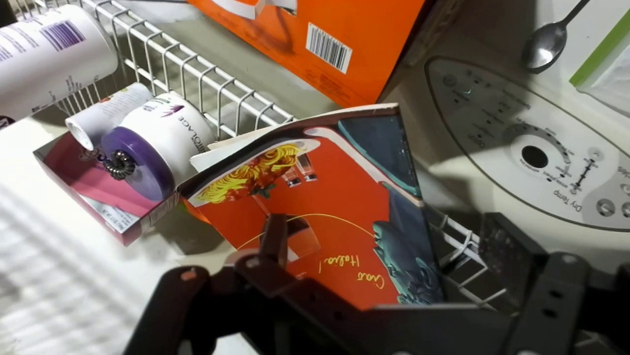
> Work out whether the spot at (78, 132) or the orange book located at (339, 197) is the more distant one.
the spot at (78, 132)
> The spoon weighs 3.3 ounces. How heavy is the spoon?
3.3 ounces
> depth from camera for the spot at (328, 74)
12.2 in
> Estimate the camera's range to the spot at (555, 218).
17.6 in
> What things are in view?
Book, orange box, white containers, wire rack, spoon, control panel
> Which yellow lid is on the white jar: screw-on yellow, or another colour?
Purple
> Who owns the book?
The photo can't tell me who owns it.
